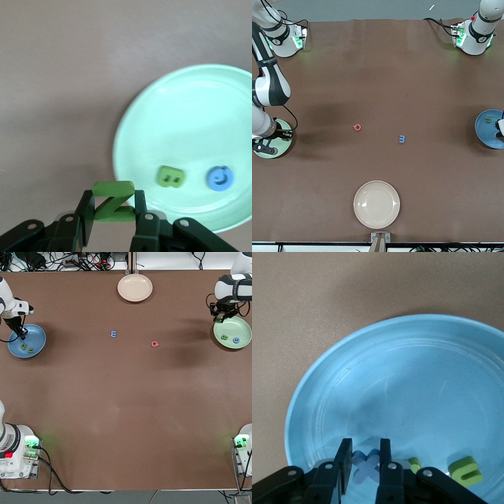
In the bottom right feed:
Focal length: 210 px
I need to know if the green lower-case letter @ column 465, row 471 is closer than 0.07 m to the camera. Nope
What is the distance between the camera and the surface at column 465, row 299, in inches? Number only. 5.6
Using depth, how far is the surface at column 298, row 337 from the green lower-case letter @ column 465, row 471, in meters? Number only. 0.172
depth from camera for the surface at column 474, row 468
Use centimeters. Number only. 16.9
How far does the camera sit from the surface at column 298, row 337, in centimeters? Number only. 15.5
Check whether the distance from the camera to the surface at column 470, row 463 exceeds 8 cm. Yep
